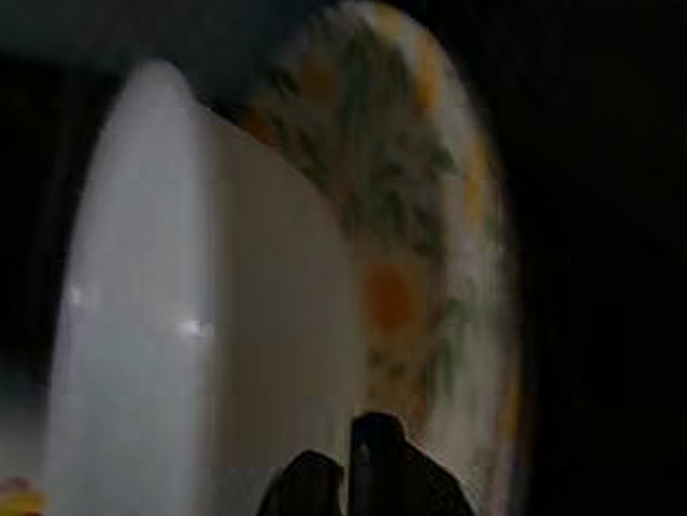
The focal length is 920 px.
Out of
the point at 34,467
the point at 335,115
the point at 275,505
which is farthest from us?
the point at 34,467

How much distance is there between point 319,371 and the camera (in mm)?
185

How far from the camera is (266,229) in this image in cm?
18.3

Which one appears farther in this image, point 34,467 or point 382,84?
point 34,467

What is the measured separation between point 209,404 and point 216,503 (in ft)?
0.059

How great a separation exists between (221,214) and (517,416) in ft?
0.213

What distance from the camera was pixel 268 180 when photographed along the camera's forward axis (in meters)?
0.194

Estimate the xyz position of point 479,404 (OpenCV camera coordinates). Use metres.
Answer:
(0.024, 0.026, 0.161)

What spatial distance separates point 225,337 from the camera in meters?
0.163

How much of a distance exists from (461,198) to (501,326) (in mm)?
30

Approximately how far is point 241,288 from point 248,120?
131 mm

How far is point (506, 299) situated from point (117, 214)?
136mm

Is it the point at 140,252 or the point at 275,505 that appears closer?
the point at 275,505

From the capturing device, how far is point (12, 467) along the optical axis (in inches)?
14.22

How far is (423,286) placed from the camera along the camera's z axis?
0.188 m

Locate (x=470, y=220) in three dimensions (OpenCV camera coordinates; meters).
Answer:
(0.024, -0.007, 0.177)

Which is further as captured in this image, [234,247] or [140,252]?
[140,252]

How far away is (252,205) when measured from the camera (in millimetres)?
183

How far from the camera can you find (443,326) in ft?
0.582

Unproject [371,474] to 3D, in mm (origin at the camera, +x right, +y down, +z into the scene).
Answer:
(3, 20, 85)

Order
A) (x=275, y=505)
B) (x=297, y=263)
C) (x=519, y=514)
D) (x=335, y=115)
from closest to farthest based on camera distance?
1. (x=275, y=505)
2. (x=519, y=514)
3. (x=297, y=263)
4. (x=335, y=115)

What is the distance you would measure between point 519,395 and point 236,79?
0.171 m

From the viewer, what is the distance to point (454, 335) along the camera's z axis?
17.3 cm
